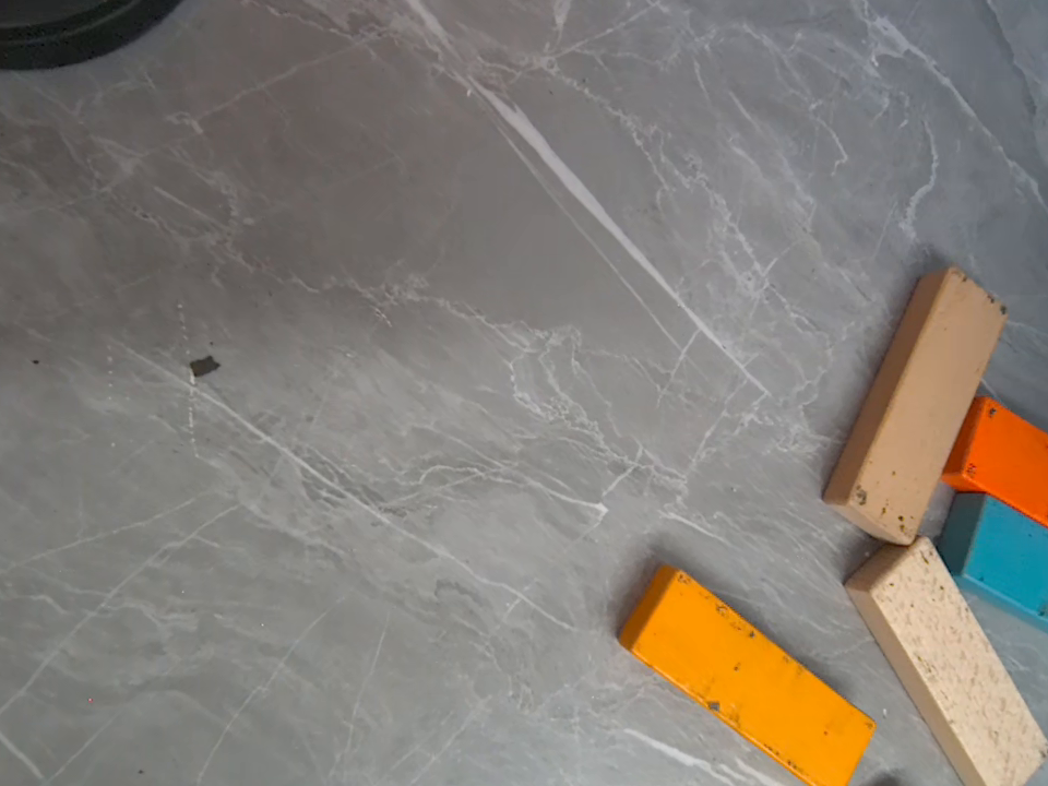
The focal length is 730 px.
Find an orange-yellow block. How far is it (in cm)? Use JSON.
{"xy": [687, 631], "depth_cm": 22.3}
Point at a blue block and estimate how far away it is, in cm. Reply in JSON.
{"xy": [1014, 562], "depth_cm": 25.4}
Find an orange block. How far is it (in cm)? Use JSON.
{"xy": [1007, 463], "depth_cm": 25.6}
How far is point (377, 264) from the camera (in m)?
0.22
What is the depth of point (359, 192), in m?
0.22
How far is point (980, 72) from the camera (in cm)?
27.8
